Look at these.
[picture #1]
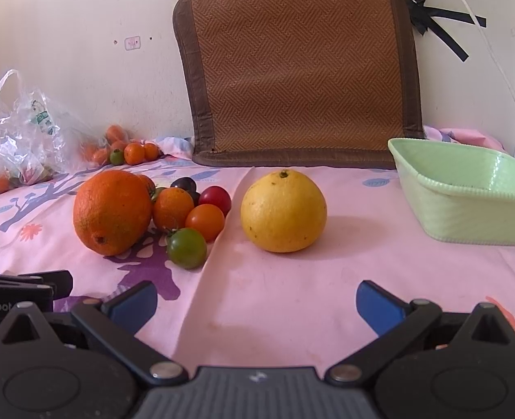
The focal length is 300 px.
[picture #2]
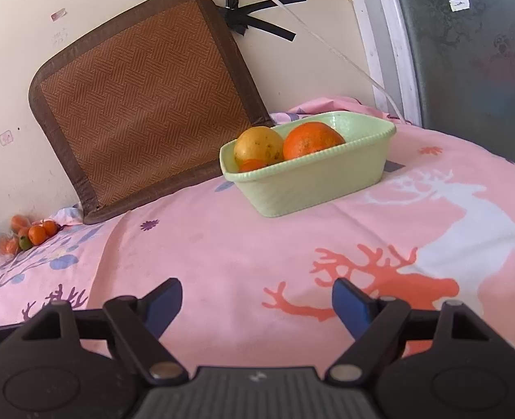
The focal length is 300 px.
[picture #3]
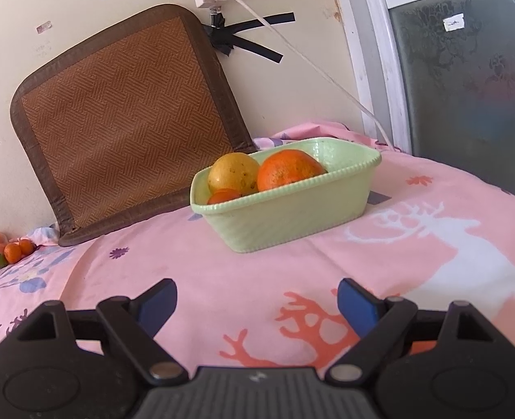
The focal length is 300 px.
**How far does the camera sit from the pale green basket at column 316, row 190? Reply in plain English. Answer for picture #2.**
The depth at the pale green basket at column 316, row 190 is 27.3 cm.

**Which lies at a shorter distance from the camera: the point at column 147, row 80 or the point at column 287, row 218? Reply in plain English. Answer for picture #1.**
Looking at the point at column 147, row 80 and the point at column 287, row 218, the camera sits closer to the point at column 287, row 218.

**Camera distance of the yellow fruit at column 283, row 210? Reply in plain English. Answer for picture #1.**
The photo places the yellow fruit at column 283, row 210 at a depth of 20.2 cm.

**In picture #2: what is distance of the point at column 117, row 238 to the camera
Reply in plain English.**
The point at column 117, row 238 appears at a camera distance of 35.3 cm.

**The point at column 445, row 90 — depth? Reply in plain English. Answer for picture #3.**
Looking through the camera, the point at column 445, row 90 is about 37.2 cm away.

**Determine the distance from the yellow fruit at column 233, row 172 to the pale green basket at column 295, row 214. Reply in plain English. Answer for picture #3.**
The estimated distance from the pale green basket at column 295, row 214 to the yellow fruit at column 233, row 172 is 10.9 cm.

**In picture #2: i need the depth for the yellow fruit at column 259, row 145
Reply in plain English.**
The range from the camera to the yellow fruit at column 259, row 145 is 34.6 cm.

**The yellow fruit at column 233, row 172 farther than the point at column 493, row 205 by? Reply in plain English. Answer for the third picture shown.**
How much farther the yellow fruit at column 233, row 172 is than the point at column 493, row 205 from the camera: 11.2 cm.

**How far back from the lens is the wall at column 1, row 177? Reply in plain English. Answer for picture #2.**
The wall at column 1, row 177 is at a depth of 47.1 cm.

